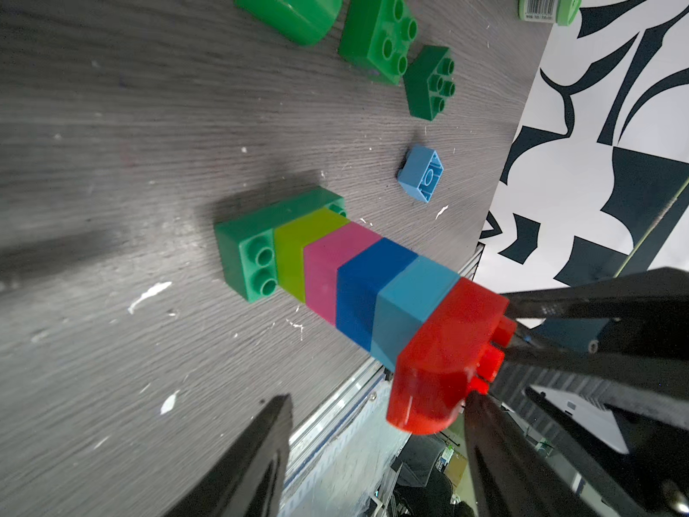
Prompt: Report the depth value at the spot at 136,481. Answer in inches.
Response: I'd say 6.1 inches.

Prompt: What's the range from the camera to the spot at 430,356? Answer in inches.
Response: The camera is 3.2 inches from the spot at 430,356.

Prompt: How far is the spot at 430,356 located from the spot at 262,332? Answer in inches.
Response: They're about 5.0 inches apart.

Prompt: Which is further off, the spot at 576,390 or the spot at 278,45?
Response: The spot at 278,45 is the more distant one.

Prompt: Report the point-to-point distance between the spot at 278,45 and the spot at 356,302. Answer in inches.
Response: It comes to 4.0 inches.

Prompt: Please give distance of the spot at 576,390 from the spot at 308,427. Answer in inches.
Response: About 10.1 inches, straight-line.

